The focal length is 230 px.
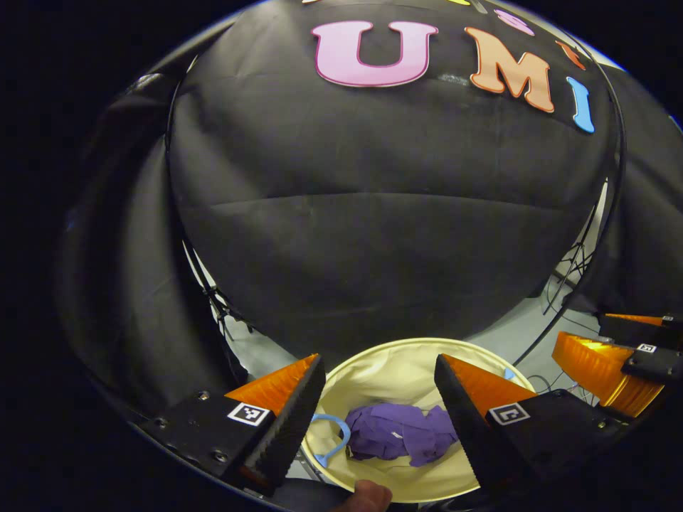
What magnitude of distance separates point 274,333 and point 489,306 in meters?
0.764

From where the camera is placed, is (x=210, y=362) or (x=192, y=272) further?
(x=192, y=272)

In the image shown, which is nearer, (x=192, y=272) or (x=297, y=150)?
(x=297, y=150)

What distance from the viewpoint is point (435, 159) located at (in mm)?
424

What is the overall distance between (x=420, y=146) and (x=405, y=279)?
0.372 metres

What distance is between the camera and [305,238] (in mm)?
507

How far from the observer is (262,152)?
405 millimetres

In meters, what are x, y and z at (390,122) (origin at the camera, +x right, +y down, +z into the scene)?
(0.089, -0.318, 0.392)

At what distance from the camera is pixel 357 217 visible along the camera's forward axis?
1.613 ft

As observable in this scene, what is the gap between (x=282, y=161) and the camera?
0.422m

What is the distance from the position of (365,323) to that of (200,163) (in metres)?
0.666

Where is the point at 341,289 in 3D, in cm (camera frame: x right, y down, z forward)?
(0.0, 9.8, 58.9)

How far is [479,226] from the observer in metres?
0.478

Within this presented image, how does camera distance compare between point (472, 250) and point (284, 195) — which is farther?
point (472, 250)

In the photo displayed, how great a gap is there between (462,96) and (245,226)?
0.600m

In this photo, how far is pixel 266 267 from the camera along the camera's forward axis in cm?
53.7

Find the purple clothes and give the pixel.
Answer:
(400, 433)

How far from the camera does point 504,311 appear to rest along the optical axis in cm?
71.8

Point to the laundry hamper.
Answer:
(381,355)
